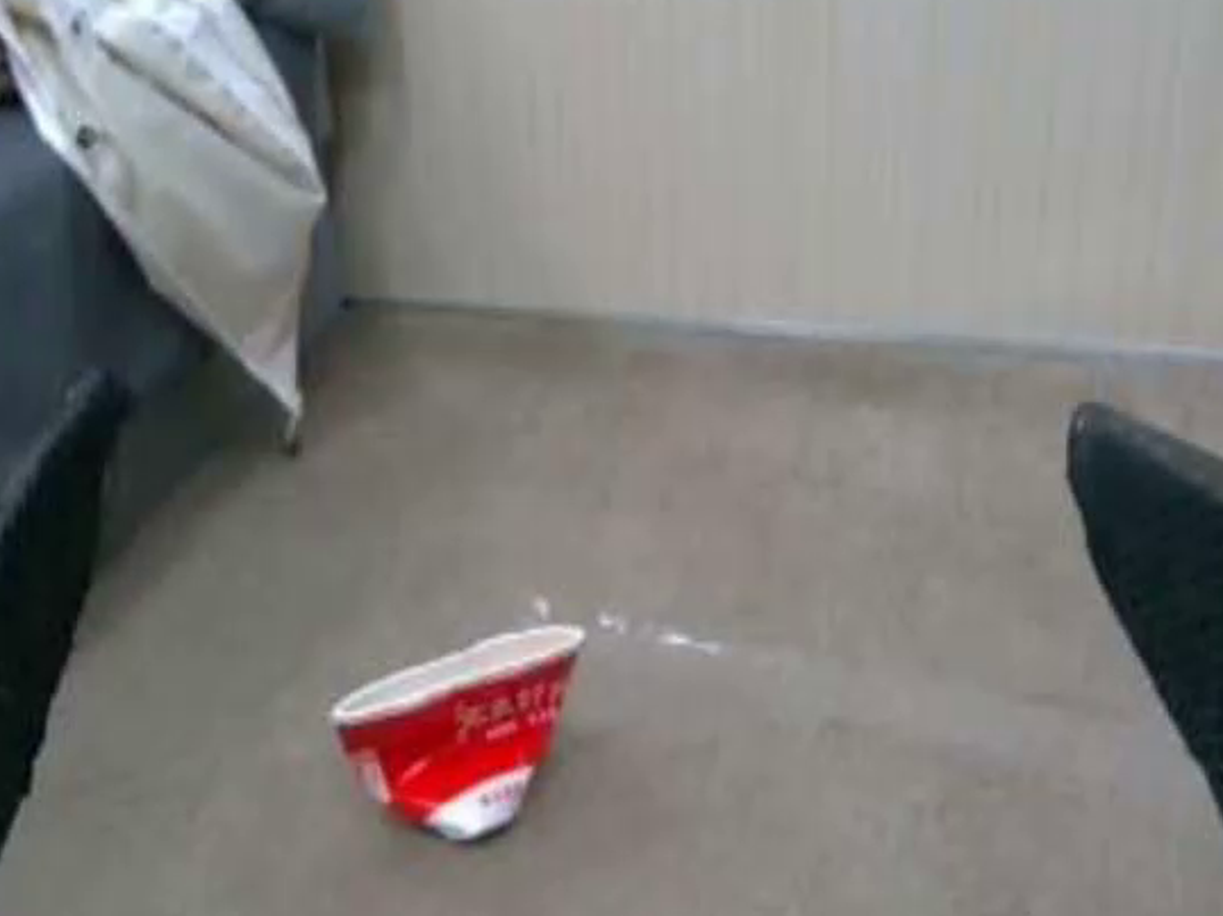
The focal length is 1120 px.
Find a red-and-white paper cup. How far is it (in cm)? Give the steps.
Location: (448, 737)
Endpoints: (359, 783), (560, 710)
Span in pixels = √((560 − 359)² + (783 − 710)²) = 214 px
Real span ≈ 13.0 cm
Distance = focal length × real span / span in pixels = 1120 × 13.0 / 214 = 68.0 cm
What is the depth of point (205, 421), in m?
1.062
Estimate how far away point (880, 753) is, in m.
0.703
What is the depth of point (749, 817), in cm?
67.6
